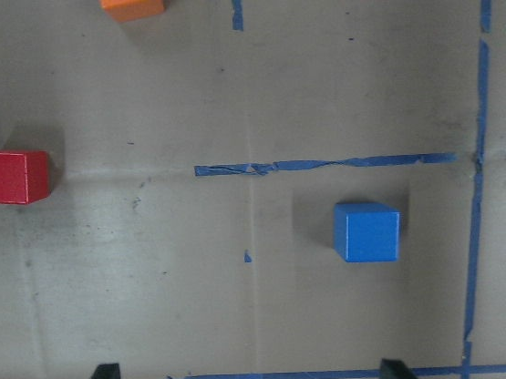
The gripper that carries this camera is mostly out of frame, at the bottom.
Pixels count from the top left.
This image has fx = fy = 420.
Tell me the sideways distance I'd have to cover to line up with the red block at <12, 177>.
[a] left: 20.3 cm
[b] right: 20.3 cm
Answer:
a
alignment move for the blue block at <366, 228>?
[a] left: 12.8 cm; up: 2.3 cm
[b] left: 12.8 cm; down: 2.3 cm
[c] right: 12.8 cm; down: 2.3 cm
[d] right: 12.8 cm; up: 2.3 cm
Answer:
d
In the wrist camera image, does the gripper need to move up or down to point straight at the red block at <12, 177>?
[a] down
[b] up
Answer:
b
